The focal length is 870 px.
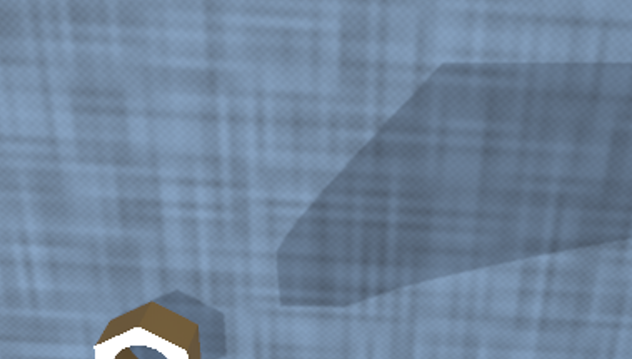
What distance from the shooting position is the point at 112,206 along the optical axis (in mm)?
123

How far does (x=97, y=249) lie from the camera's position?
0.416 feet

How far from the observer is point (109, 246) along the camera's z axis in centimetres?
12.6

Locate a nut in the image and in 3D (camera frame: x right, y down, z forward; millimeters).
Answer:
[155,333], at (-22, 21, 124)

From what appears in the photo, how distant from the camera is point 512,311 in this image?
0.123m

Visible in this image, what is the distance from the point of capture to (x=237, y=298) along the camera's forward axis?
0.418ft

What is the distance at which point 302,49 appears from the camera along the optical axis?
0.110m
